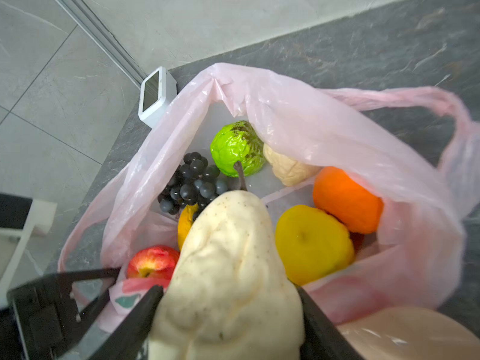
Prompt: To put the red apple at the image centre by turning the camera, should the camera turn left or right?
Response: left

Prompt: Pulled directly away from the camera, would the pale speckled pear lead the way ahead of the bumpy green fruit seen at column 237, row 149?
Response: no

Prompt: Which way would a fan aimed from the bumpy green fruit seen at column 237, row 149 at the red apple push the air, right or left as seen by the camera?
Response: left

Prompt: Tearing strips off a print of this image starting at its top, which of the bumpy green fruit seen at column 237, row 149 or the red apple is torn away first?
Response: the bumpy green fruit

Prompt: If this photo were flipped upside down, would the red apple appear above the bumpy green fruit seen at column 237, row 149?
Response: yes

